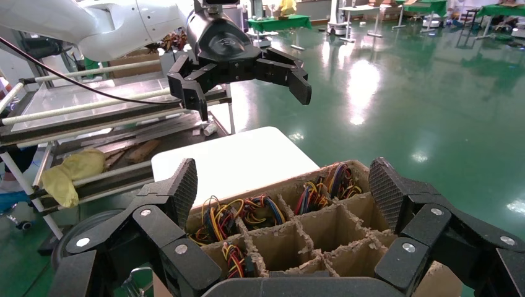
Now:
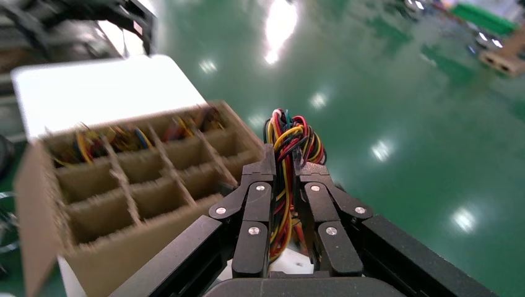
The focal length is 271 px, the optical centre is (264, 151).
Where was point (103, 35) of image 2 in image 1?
[212, 117]
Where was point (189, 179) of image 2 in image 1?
[338, 260]
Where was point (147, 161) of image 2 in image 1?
[280, 239]
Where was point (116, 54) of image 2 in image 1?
[223, 132]
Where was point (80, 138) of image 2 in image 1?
[213, 214]
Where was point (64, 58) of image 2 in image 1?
[183, 141]
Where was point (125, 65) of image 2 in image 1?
[236, 139]
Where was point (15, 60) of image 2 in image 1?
[149, 150]
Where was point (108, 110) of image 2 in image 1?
[224, 183]
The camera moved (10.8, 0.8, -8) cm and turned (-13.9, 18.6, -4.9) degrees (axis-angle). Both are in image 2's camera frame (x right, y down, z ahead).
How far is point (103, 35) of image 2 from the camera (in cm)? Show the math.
Match in image 1: (212, 117)
Lens distortion: small
Corrected for the turn = (212, 117) rotated by (13.9, -18.6, 4.9) degrees = (110, 27)
Disparity in y = 27 − 35 = -8 px, too small to triangulate
Depth by eye ≈ 184.2 cm
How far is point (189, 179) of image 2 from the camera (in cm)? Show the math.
Match in image 1: (338, 260)
Lens distortion: small
Corrected for the turn = (338, 260) rotated by (13.9, -18.6, 4.9) degrees = (240, 188)
Disparity in x = 240 − 189 = 51 px
Pixels from centre = 240 − 264 = -24 px
Depth = (focal length × move right − pixels from centre × move ahead) / disparity = (271 × 10.8 − (-24) × (-8)) / 51 = (2926.8 − 192) / 51 = 2734.8 / 51 = 53.6 cm
